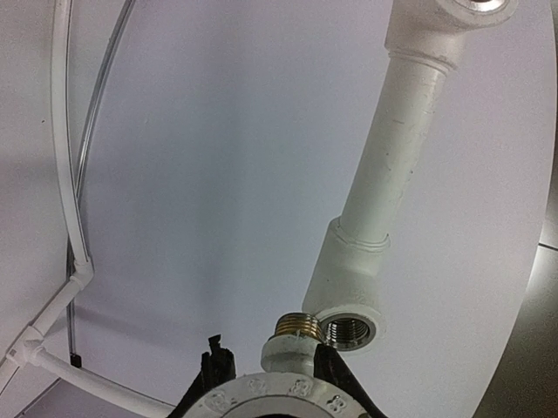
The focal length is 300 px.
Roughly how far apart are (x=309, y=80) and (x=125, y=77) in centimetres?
32.5

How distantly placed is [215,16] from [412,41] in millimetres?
477

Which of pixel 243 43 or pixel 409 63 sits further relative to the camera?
pixel 243 43

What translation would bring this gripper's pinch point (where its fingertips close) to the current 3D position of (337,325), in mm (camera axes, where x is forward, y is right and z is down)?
(39, 29, 4)

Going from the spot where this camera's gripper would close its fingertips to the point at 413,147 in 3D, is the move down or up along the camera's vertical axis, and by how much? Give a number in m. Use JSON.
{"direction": "up", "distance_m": 0.077}

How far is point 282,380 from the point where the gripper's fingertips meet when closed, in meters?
0.024

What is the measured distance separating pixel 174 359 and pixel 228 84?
1.647 feet

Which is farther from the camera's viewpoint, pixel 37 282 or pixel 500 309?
pixel 500 309

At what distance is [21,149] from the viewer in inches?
11.51

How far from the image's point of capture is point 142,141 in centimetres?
47.1

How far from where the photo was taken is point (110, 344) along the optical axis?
1.652ft

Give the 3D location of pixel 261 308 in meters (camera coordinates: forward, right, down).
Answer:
(0.486, -0.018, 0.166)

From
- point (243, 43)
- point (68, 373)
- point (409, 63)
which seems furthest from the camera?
point (243, 43)

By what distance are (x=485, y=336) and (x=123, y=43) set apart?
0.926 metres

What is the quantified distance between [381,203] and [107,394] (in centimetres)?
39.2

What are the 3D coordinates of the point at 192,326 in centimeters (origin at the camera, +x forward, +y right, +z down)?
(49.4, -14.3, 20.8)

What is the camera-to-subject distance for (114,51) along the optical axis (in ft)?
1.458

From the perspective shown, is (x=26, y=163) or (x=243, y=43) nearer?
(x=26, y=163)

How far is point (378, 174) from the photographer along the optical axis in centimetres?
12.5

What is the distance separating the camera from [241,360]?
0.494 meters

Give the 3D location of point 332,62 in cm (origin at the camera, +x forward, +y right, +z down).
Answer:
(45.4, 10.0, -24.6)

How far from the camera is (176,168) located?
474mm

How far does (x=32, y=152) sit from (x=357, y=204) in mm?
417

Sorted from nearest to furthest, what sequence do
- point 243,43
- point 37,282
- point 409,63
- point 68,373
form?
1. point 409,63
2. point 68,373
3. point 37,282
4. point 243,43

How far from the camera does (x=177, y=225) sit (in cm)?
48.1

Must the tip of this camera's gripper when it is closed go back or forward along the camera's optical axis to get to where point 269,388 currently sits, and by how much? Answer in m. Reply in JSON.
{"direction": "back", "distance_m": 0.025}

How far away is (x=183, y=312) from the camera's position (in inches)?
19.37
